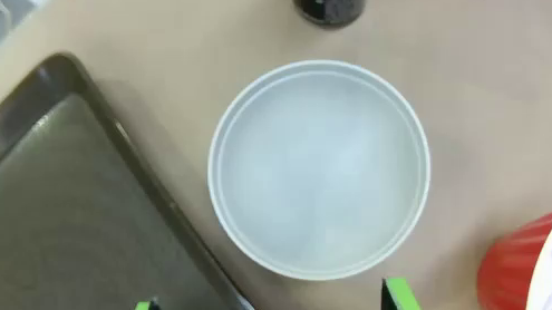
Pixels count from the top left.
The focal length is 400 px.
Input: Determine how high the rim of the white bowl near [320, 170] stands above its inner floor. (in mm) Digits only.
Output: 47
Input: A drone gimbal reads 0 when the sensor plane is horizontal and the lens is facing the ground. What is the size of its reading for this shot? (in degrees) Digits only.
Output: 13
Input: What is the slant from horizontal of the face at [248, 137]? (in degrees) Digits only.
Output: 57
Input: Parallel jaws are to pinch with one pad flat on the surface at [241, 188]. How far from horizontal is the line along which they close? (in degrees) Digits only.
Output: 28
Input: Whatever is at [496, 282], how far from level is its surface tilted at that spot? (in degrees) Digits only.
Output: 81
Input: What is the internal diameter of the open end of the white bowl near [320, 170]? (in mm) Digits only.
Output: 104
